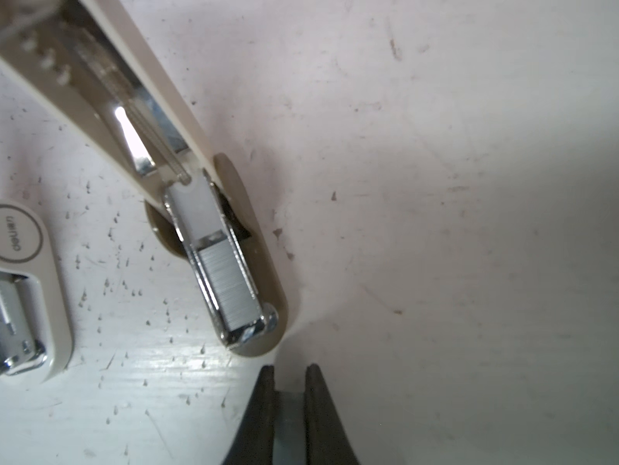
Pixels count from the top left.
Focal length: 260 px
How far does the camera sit from the point at [337, 321] (cm)? A rough figure will do. Leave out the unit. -> 10
Is the camera closer to the point at [317, 386] than to the point at [573, 110]? -> Yes
Camera distance of the point at [39, 150] (cm)? A rough figure will do. Leave out the unit. -> 10
Determine whether the point at [523, 345] is located at a distance greater than 8cm from the camera. -> Yes
distance camera the point at [330, 278]
(Unit: cm) A rough figure will do. Leave out the unit. -> 10
how about the point at [362, 31], is it farther than 6.2cm from the camera -> Yes
